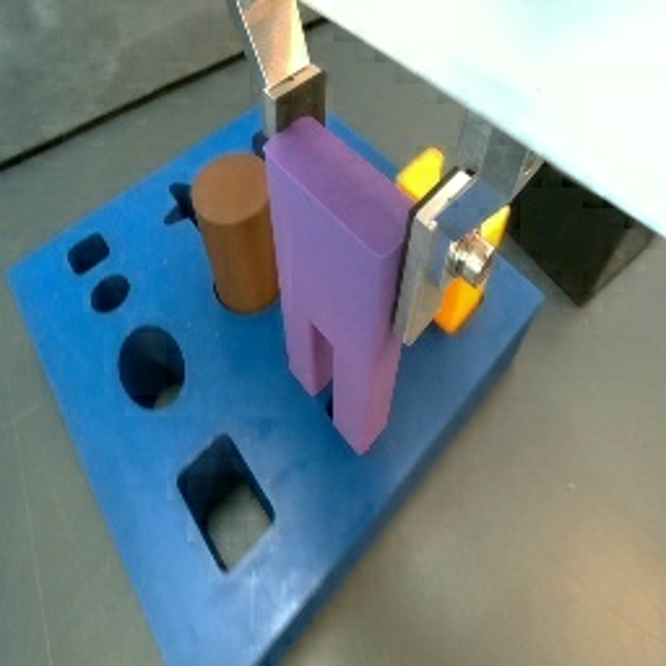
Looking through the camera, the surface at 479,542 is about 22.0 centimetres away.
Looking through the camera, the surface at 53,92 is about 37.7 centimetres away.
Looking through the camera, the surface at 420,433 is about 19.6 centimetres away.
